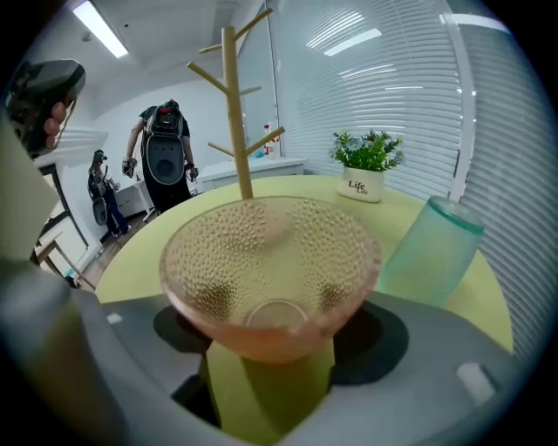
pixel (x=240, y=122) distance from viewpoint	162 millimeters
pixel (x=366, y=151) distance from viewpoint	241 millimeters
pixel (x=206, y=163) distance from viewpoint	2483 millimeters
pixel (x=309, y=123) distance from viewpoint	656 millimeters
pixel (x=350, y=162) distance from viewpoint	281 millimeters
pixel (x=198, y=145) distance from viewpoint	2256 millimeters
